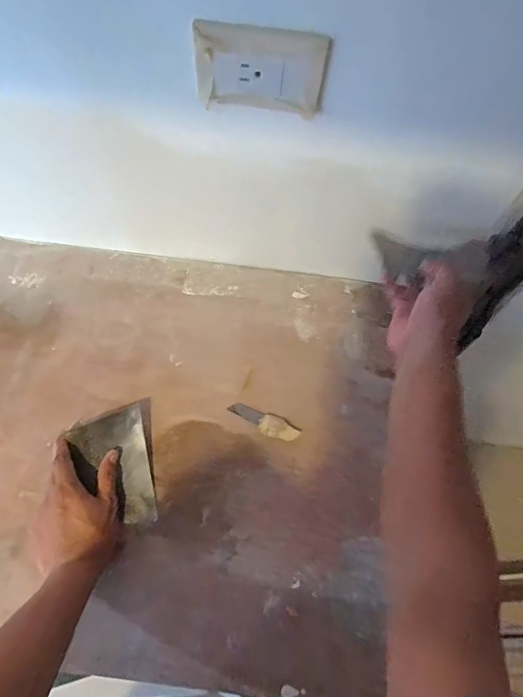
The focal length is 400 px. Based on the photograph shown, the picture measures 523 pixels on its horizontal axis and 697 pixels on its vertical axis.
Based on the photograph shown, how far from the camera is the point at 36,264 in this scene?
2.099ft

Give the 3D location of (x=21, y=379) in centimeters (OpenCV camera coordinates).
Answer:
(-34.6, 4.5, 57.6)

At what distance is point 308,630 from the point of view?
467 millimetres

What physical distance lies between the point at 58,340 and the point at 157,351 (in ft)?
0.501

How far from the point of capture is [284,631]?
1.533 ft

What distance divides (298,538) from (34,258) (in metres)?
0.583

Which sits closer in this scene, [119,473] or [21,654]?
[21,654]

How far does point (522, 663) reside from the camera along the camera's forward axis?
1.191 metres

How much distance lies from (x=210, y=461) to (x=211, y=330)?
0.639ft

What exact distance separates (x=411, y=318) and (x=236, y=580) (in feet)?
1.234

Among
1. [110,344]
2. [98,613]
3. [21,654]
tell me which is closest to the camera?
[21,654]

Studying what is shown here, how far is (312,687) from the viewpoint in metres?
0.441

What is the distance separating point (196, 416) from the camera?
558 mm

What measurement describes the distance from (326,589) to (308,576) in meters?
0.025

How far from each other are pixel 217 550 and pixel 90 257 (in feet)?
1.599

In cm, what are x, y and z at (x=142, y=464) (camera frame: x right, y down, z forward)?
(-15.5, 15.1, 51.9)

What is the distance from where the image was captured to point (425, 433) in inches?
15.18

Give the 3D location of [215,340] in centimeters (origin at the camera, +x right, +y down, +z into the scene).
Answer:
(-7.0, -1.2, 60.4)

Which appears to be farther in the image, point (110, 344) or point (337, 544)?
point (110, 344)

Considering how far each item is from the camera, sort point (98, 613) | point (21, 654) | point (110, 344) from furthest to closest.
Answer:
point (110, 344) → point (98, 613) → point (21, 654)

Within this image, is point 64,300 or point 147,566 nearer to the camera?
point 147,566

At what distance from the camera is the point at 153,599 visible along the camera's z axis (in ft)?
1.555

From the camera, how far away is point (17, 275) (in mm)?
630
